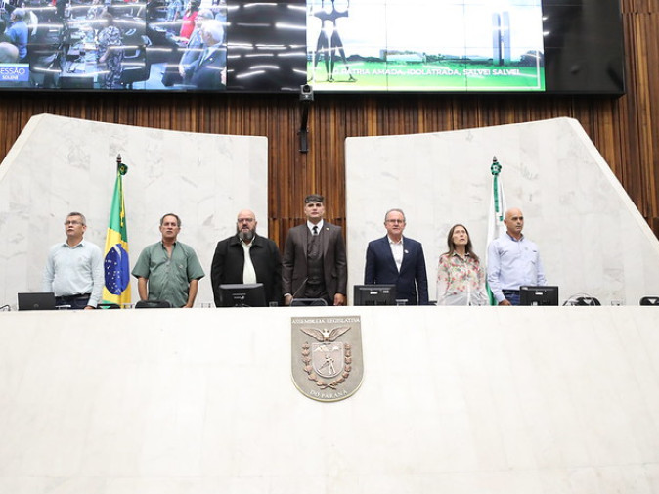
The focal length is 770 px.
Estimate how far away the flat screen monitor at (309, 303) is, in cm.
496.3
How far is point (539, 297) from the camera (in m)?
5.04
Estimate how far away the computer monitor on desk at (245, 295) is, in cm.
483.6
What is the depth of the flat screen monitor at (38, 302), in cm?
487.9
